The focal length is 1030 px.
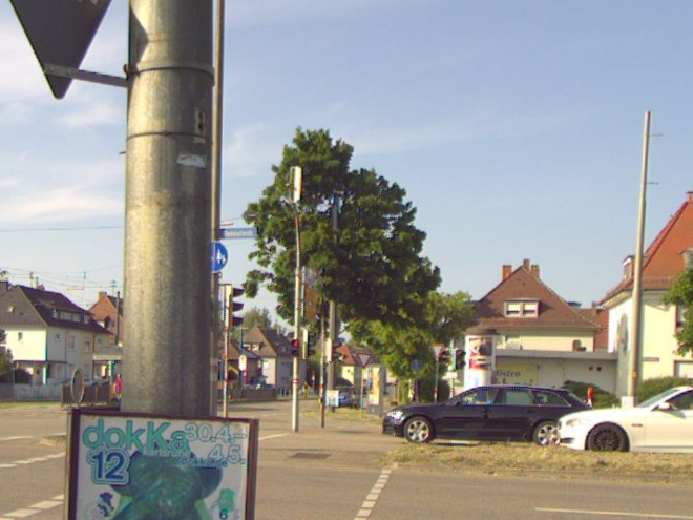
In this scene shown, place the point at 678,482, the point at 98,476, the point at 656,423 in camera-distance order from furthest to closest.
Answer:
the point at 656,423 > the point at 678,482 > the point at 98,476

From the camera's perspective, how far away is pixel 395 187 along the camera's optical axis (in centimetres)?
5608

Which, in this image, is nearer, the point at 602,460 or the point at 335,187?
the point at 602,460

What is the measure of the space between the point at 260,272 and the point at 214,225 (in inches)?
1485

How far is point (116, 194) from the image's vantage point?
12.2ft

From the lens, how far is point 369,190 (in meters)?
54.9

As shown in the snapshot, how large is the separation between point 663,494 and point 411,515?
165 inches

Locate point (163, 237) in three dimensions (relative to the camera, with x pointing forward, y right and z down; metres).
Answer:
(3.66, -0.65, -0.08)

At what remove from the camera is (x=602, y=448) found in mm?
18325

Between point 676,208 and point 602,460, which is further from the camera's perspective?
point 676,208

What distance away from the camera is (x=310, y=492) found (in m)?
12.4

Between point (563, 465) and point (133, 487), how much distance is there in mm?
13285

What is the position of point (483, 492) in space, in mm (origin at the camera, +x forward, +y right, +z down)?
(12925, 1642, 2744)

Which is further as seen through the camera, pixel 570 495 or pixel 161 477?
pixel 570 495

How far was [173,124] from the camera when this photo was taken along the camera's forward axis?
12.4ft

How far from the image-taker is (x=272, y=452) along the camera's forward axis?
17.8m

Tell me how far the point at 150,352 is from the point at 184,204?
53 centimetres

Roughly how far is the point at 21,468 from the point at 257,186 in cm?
4342

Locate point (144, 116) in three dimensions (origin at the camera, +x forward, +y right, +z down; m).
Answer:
(3.73, -0.73, -0.50)

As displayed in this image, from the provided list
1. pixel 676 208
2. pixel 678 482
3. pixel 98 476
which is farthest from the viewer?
pixel 676 208

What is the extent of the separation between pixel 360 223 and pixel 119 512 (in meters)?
49.9

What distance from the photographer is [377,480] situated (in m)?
13.9

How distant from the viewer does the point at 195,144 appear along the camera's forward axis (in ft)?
12.6
